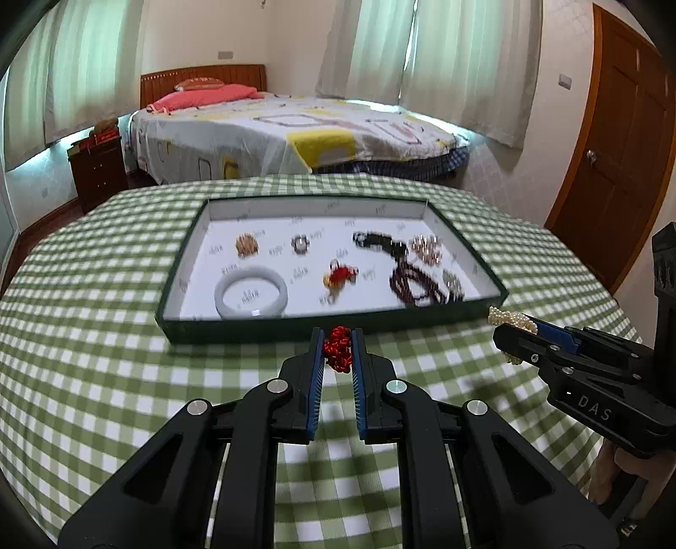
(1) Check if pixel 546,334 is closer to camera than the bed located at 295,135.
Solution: Yes.
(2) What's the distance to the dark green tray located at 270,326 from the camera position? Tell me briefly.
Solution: Looks like 18.4 cm.
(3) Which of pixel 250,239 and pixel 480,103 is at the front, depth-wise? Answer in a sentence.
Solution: Pixel 250,239 is closer to the camera.
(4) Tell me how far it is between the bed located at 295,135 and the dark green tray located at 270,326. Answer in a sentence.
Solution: I get 48.2 cm.
